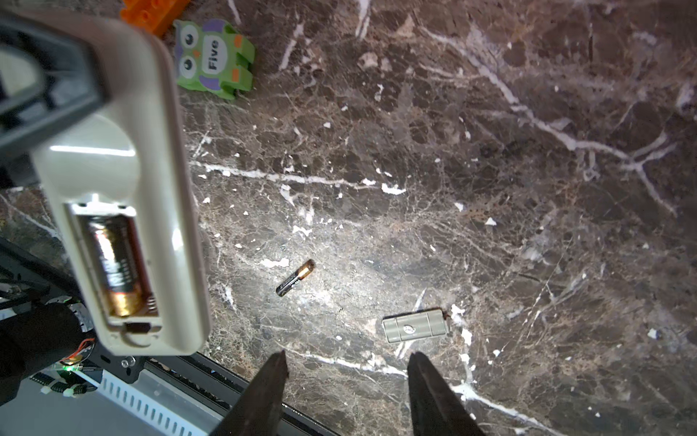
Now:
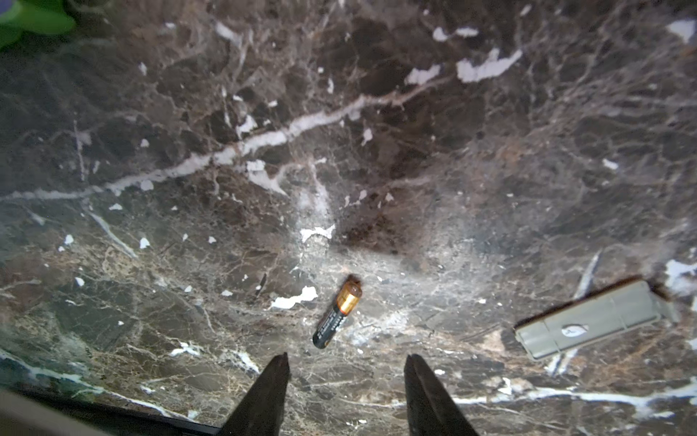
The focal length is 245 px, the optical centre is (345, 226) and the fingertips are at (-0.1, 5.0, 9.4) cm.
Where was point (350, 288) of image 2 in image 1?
[308, 265]
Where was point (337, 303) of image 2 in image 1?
[297, 271]
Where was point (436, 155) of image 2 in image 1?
[366, 216]
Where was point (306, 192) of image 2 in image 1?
[304, 209]
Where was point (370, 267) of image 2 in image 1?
[321, 259]
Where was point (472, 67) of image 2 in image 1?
[387, 187]
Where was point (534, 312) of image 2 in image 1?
[393, 313]
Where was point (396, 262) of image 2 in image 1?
[334, 260]
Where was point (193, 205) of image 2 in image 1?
[245, 192]
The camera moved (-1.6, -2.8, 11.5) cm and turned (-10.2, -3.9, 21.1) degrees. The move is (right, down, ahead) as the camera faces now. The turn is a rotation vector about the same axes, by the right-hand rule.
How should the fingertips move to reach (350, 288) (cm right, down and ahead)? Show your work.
Match in image 1: (308, 265)
Lens distortion: small
With the camera's turn undone = (308, 265) rotated by (10.2, 3.9, -21.1) degrees = (333, 229)
Shift in y = 229 - 288 = -59 px
Pixels from centre = 229 - 226 = 3 px
Depth = (focal length × move down - pixels from centre × move ahead) / shift = (245 × (-2.8) - 3 × 11.5) / (-59) = (-686 - 34.5) / (-59) = -720.5 / (-59) = 12.2 cm
Right of the camera ≈ 0.2 cm
Down from the camera ≈ 2.9 cm
From the fingertips = (right, down, depth) - fingertips = (0.2, 2.9, 12.2) - (-0.1, 5.0, 9.4) = (0.3, -2.1, 2.8) cm
If I closed now, would that point be between the fingertips? no
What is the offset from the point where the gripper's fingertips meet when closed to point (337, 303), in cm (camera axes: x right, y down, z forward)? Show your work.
Match in image 1: (297, 271)
Lens distortion: small
With the camera's turn undone = (297, 271) rotated by (10.2, 3.9, -21.1) degrees = (326, 238)
Shift in y = 238 - 303 = -65 px
Pixels from centre = 238 - 226 = 12 px
Depth = (focal length × move down - pixels from centre × move ahead) / shift = (245 × (-2.8) - 12 × 11.5) / (-65) = (-686 - 138) / (-65) = -824 / (-65) = 12.7 cm
Right of the camera ≈ -0.5 cm
Down from the camera ≈ 3.8 cm
From the fingertips = (right, down, depth) - fingertips = (-0.5, 3.8, 12.7) - (-0.1, 5.0, 9.4) = (-0.4, -1.2, 3.3) cm
If I closed now, would that point be between the fingertips? no
